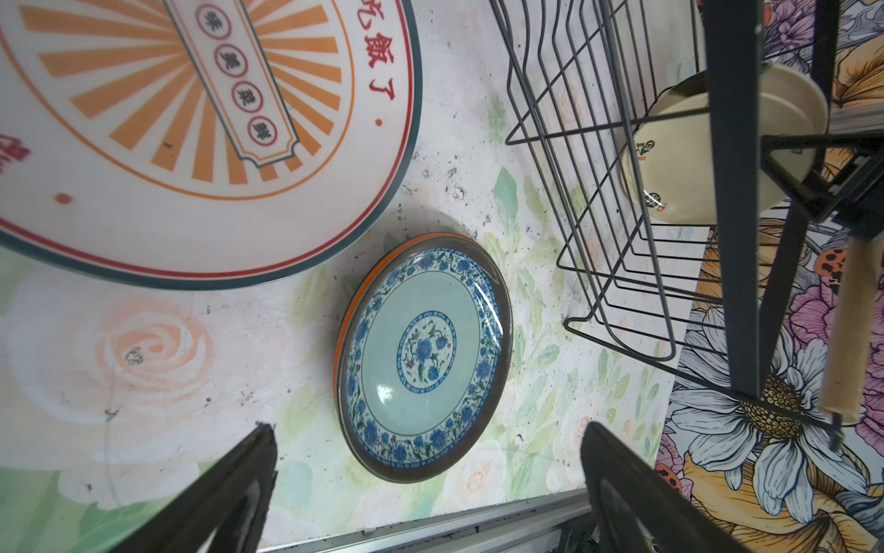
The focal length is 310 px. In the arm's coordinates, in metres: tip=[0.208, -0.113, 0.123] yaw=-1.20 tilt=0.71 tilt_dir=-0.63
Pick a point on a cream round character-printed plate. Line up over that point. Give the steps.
Cream round character-printed plate: pixel (210, 129)
Spot straight below the gripper: (331, 355)
Offset right in the image: about -0.046 m
Offset up in the image: about 0.098 m
Image right, in the arm's axes = (cos(yaw), sin(yaw)) = (cos(-1.20), sin(-1.20)) = (0.362, -0.932)
Image up, in the arm's axes = (-sin(yaw), cos(yaw)) = (0.932, 0.362)
Move = offset right * image right + offset up * image up = -0.046 * (0.362, -0.932) + 0.098 * (0.932, 0.362) = (0.075, 0.078) m
Target = tip + move = (0.208, -0.113) + (0.075, 0.078) = (0.283, -0.035) m
Length of the move = sqrt(0.075^2 + 0.078^2) = 0.108 m
Lined up before the move (within 0.02 m)? 0.108 >= 0.02, so no
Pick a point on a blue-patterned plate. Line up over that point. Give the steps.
Blue-patterned plate: pixel (425, 338)
Spot straight below the gripper: (331, 355)
Offset right in the image: about 0.070 m
Offset up in the image: about -0.009 m (as if seen from straight overhead; perspective puts the point's pixel above the landing spot)
Image right, in the arm's axes = (cos(yaw), sin(yaw)) = (cos(-1.20), sin(-1.20)) = (0.362, -0.932)
Image up, in the arm's axes = (-sin(yaw), cos(yaw)) = (0.932, 0.362)
Move = offset right * image right + offset up * image up = 0.070 * (0.362, -0.932) + (-0.009) * (0.932, 0.362) = (0.017, -0.068) m
Target = tip + move = (0.208, -0.113) + (0.017, -0.068) = (0.225, -0.181) m
Length of the move = sqrt(0.017^2 + (-0.068)^2) = 0.070 m
Lined up before the move (within 0.02 m)? 0.070 >= 0.02, so no
